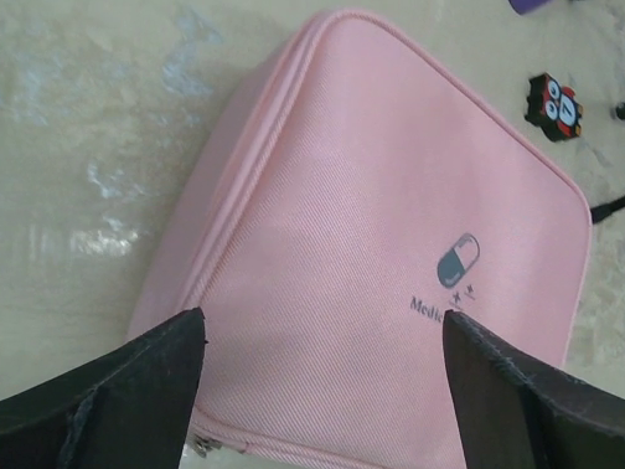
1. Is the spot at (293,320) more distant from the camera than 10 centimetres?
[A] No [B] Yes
[B] Yes
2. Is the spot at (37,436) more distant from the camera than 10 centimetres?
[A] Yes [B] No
[B] No
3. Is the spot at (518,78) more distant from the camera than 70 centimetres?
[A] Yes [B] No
[B] No
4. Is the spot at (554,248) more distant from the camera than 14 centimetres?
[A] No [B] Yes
[B] Yes
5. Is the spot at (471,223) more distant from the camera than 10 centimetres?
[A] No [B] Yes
[B] Yes
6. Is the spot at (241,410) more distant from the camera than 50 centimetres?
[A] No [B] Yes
[A] No
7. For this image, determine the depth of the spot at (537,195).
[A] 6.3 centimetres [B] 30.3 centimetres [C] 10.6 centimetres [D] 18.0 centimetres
[B] 30.3 centimetres
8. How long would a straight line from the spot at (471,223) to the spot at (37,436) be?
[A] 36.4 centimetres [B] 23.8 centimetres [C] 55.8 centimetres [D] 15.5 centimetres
[B] 23.8 centimetres
